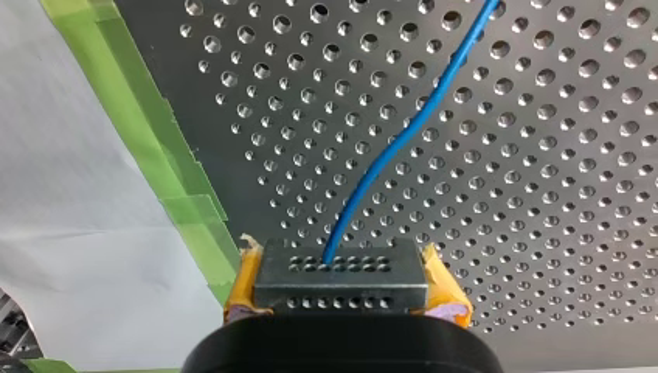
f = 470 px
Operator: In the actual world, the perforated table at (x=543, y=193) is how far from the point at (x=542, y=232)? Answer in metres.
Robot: It's about 0.033 m.
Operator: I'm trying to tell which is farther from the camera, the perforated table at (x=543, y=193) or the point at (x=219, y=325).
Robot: The point at (x=219, y=325) sits farther back.
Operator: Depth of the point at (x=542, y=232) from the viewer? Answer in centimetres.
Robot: Roughly 30.4 cm from the viewpoint.
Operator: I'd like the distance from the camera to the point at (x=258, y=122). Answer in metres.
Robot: About 0.276 m.
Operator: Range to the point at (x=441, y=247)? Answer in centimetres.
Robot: Around 32.8 cm.
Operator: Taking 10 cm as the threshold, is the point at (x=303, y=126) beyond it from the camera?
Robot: Yep
